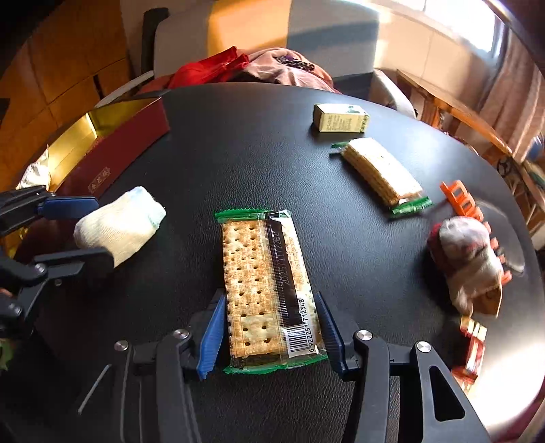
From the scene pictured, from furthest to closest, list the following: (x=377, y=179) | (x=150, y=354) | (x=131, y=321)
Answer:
(x=377, y=179)
(x=131, y=321)
(x=150, y=354)

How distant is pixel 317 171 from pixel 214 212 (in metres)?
0.107

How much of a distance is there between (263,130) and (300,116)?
0.225ft

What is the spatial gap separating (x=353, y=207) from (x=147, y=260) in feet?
0.583

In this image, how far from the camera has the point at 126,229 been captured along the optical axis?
112mm

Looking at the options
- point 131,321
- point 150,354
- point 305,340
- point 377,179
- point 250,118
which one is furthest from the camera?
point 250,118

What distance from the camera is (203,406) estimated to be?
9.1cm

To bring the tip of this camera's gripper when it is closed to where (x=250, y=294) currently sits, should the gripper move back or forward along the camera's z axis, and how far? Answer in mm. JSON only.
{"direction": "back", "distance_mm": 19}

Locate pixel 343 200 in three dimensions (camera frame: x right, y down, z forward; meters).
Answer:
(0.063, -0.034, 0.176)

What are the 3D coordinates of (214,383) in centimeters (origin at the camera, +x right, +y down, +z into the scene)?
(-3.4, 8.6, 10.0)

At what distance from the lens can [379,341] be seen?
7.0 cm

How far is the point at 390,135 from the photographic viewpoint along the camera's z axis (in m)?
0.253

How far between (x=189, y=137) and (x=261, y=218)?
18.5 centimetres

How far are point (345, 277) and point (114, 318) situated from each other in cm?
17.4

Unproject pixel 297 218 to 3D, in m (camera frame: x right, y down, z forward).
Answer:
(0.020, -0.016, 0.165)

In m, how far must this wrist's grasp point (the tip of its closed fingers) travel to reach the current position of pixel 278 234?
0.040

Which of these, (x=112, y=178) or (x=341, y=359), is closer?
(x=341, y=359)

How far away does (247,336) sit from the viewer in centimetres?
9.7

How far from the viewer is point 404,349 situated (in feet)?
0.225

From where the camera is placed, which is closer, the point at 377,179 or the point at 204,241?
the point at 204,241

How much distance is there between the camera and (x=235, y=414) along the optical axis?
9.0 cm

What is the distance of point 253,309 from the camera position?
10.5 centimetres

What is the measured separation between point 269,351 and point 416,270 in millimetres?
131

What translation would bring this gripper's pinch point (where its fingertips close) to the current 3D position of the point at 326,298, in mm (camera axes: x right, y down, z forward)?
(35, 2, 1)

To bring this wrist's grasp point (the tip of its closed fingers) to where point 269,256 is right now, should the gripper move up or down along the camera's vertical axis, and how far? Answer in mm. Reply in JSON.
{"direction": "up", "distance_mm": 26}

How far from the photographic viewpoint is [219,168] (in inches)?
7.83
